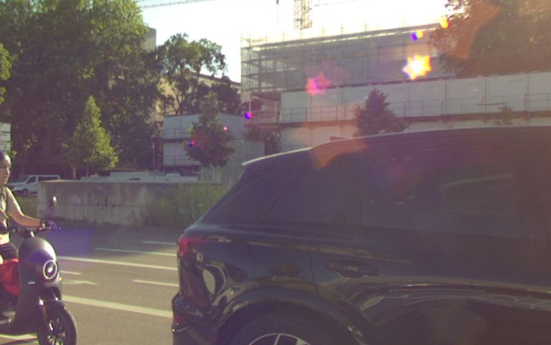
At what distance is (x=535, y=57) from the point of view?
6227cm

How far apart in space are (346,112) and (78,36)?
38.0 metres

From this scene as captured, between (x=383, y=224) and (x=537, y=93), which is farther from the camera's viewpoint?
(x=537, y=93)

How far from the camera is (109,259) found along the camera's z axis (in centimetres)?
1107

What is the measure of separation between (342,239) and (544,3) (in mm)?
54700

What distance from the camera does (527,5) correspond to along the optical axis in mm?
55980

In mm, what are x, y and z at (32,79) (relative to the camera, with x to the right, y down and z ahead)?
(-25564, -9672, 67627)

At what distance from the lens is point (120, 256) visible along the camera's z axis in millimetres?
11585

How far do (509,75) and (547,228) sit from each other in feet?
158

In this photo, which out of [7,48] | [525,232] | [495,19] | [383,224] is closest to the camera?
[525,232]

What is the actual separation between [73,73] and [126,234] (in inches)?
2450

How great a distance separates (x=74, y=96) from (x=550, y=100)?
45598 mm

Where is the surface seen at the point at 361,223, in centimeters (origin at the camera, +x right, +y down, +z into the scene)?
(40, 24, 348)

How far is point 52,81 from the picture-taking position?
6966 cm

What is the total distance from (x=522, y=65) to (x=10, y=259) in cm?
5521

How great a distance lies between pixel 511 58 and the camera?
55990mm

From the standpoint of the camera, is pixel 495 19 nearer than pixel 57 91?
Yes

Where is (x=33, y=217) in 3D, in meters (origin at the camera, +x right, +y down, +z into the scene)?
(-2.10, 0.39, 5.59)

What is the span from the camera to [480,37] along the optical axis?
198ft

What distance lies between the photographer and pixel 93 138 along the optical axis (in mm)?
39208

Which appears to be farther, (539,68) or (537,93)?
(539,68)

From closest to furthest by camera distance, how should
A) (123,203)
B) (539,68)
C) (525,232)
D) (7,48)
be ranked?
(525,232)
(123,203)
(539,68)
(7,48)

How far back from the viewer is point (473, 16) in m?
57.7
